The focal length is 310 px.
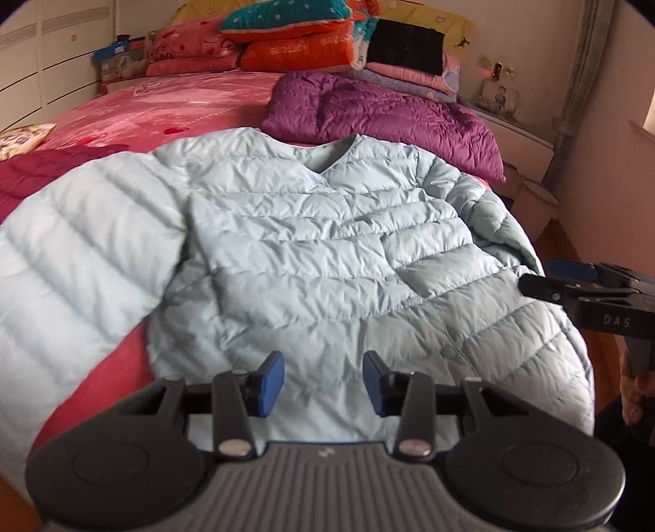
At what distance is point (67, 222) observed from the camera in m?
0.164

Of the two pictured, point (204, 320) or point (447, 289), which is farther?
point (447, 289)

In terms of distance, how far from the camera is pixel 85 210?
0.575ft

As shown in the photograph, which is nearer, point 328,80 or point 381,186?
point 381,186

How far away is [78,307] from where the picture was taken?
146 mm

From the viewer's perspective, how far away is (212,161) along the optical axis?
0.296m

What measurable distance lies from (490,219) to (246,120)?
1.728ft

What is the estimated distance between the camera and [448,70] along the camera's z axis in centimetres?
109.7

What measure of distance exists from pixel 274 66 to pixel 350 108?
968mm

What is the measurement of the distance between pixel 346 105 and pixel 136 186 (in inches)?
17.36

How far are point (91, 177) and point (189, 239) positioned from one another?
0.116m

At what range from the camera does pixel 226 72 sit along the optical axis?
1193 millimetres

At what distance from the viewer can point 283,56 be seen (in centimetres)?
107.9

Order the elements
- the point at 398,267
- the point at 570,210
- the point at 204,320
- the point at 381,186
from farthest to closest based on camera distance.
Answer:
the point at 570,210 → the point at 381,186 → the point at 398,267 → the point at 204,320

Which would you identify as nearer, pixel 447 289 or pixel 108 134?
pixel 447 289

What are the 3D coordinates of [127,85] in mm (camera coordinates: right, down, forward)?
(-1374, -1387, 1414)

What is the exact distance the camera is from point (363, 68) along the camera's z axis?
115.9 cm

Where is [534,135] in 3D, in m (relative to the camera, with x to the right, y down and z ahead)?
(1.084, -0.790, 1.176)

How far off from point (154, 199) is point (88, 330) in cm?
11.9

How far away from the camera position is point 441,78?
1.098 meters

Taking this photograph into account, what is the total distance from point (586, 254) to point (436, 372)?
1547 millimetres

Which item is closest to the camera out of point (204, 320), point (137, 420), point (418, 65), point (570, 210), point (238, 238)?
point (137, 420)

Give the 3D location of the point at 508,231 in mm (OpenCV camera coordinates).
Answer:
(223, -69, 325)
